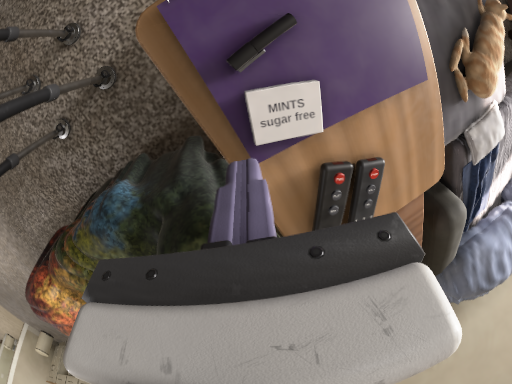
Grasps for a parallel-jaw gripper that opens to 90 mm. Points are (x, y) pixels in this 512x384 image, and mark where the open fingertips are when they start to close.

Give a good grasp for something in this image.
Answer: [[279, 74], [289, 144]]

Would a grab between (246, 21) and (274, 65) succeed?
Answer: Yes

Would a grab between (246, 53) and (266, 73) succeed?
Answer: No

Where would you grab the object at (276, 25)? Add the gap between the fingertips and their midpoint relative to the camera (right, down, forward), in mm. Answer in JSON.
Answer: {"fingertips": [[249, 27], [275, 57]], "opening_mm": 42, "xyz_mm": [7, -149, 191]}

